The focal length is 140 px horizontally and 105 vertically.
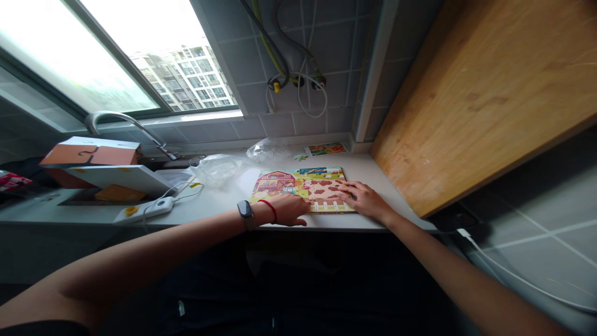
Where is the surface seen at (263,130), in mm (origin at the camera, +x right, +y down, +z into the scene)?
(-152, -221, 727)

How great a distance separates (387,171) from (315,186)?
24.2 cm

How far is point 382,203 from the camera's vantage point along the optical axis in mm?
342

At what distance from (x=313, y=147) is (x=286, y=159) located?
16.0 centimetres

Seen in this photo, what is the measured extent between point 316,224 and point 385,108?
0.512 meters

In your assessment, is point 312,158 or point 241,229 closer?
point 241,229

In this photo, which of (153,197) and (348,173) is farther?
(153,197)

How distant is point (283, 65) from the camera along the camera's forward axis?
46.4cm

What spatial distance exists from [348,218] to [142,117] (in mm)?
1176

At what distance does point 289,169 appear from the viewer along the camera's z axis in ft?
1.886

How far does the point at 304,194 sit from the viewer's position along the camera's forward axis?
1.485 feet

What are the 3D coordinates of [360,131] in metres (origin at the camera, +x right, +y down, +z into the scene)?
(0.258, -0.164, 0.566)

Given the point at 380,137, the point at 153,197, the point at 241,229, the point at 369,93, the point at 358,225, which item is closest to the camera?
the point at 241,229

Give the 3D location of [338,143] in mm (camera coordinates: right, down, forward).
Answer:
(214, -126, 697)

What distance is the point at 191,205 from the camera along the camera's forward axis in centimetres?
51.5

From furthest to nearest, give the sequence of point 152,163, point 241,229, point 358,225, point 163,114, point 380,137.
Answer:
1. point 152,163
2. point 163,114
3. point 380,137
4. point 358,225
5. point 241,229

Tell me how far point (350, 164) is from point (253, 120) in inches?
20.30

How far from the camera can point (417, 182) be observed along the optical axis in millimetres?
350

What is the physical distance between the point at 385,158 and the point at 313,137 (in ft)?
1.153

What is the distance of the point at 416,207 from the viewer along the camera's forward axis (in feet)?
1.166

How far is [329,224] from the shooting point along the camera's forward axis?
0.362 meters

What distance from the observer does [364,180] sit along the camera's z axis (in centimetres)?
47.8

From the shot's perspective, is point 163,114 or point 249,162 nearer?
point 249,162
